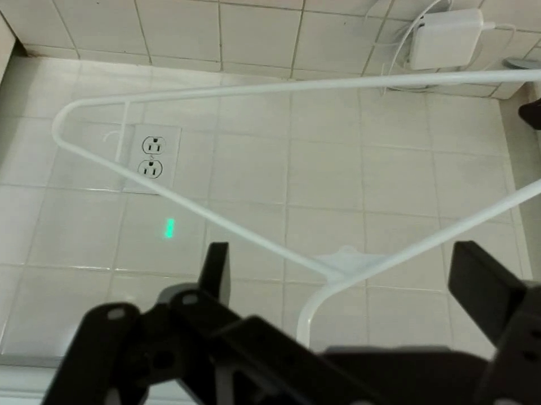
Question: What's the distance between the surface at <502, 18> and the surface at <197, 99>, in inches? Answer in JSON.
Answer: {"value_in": 17}

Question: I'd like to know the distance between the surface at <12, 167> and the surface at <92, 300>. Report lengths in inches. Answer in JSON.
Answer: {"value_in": 9}

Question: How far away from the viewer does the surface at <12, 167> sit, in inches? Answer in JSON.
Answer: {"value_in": 23}

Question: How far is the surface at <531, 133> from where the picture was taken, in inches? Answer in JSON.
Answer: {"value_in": 27}

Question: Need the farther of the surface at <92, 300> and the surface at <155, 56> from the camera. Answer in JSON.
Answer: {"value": "surface at <155, 56>"}

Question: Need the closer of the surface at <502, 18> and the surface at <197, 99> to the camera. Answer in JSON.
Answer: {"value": "surface at <502, 18>"}

